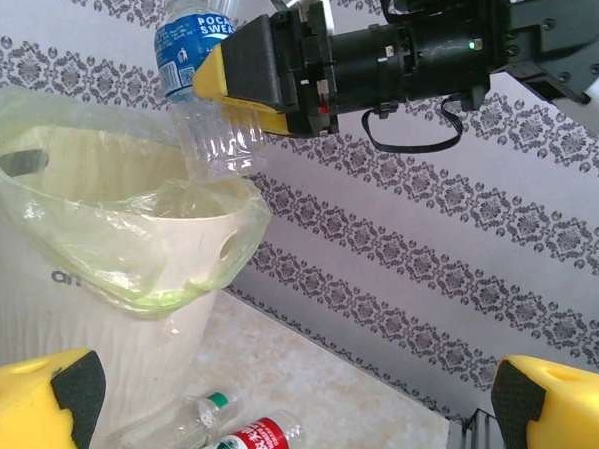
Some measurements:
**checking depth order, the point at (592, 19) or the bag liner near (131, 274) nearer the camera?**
The point at (592, 19).

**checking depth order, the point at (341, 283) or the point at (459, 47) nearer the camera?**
The point at (459, 47).

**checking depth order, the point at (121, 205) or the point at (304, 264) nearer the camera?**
The point at (121, 205).

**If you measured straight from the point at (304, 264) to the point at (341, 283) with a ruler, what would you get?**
I'd say 9 cm.

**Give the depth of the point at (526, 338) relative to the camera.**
64 cm, roughly.

